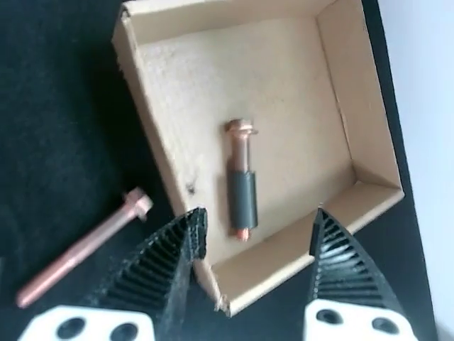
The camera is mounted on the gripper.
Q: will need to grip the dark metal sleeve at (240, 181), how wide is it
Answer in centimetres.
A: 1.9
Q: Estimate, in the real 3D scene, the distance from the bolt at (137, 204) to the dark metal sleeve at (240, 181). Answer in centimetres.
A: 7.3
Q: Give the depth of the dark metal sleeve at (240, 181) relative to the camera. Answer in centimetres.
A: 22.3
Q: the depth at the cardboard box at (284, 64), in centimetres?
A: 25.5
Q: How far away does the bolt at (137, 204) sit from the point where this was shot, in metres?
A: 0.184
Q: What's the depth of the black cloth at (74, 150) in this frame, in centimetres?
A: 18.2
